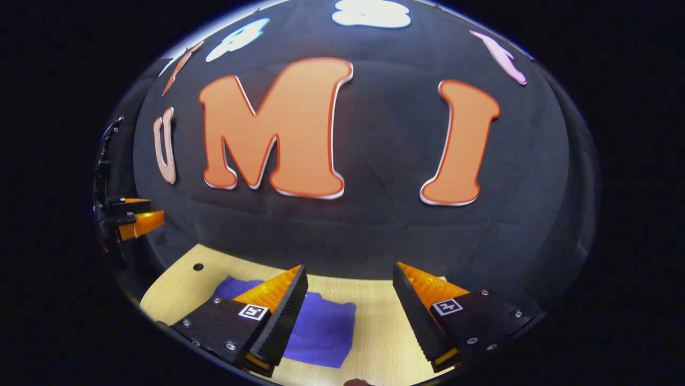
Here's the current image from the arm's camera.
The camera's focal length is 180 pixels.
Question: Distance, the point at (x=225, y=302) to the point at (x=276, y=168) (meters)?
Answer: 0.289

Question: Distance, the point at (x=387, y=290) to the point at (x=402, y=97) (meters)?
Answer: 0.619

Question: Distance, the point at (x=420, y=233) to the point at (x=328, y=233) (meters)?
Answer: 0.223

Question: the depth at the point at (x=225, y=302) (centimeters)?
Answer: 6.2

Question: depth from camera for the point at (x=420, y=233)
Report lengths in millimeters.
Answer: 381

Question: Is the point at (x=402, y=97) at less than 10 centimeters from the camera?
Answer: Nope.

